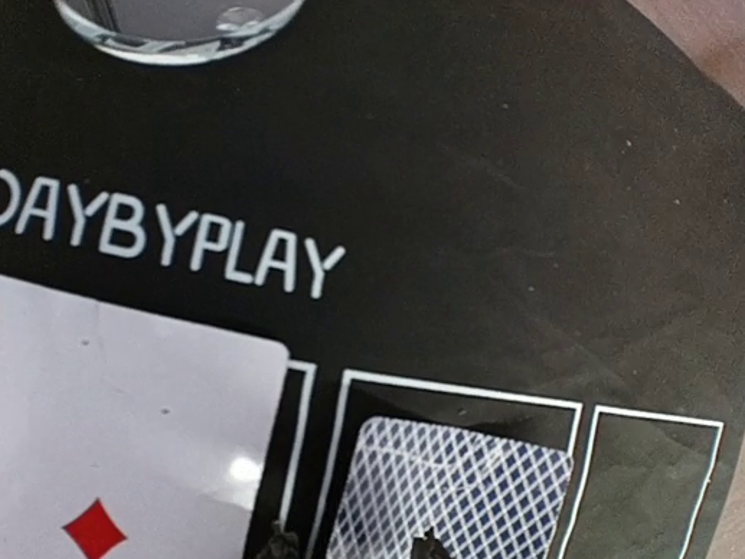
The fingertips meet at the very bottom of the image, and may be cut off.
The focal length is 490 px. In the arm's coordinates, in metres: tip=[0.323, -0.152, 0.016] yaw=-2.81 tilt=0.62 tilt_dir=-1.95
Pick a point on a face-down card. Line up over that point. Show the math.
Face-down card: at (467, 525)
Spot straight below the gripper: (355, 557)
Error right in the image ≈ 0.020 m
Error up in the image ≈ 0.009 m
Image right, in the arm's axes = (cos(yaw), sin(yaw)) = (cos(-2.81), sin(-2.81)) = (-0.946, -0.326)
Image up, in the arm's axes = (-sin(yaw), cos(yaw)) = (0.326, -0.946)
Move = error right · image right + error up · image up = 0.020 · (-0.946, -0.326) + 0.009 · (0.326, -0.946) = (-0.016, -0.015) m
New position = tip + move = (0.323, -0.152) + (-0.016, -0.015) = (0.307, -0.167) m
Distance to move = √((-0.016)² + (-0.015)²) = 0.022 m
Already lined up (within 0.02 m)? 0.022 ≥ 0.02, so no
